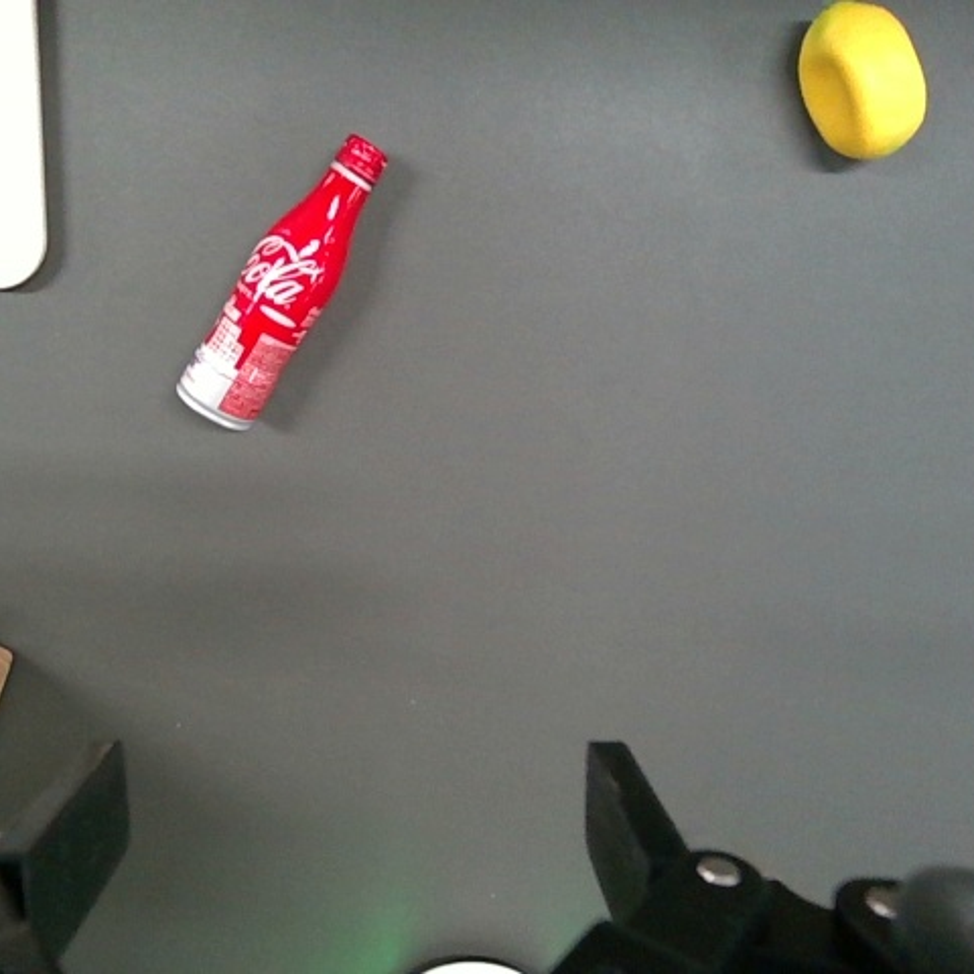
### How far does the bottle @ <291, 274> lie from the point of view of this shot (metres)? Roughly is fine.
0.45 metres

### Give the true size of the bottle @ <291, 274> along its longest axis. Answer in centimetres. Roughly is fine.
19 centimetres

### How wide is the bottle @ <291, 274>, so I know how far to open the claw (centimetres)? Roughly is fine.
5 centimetres

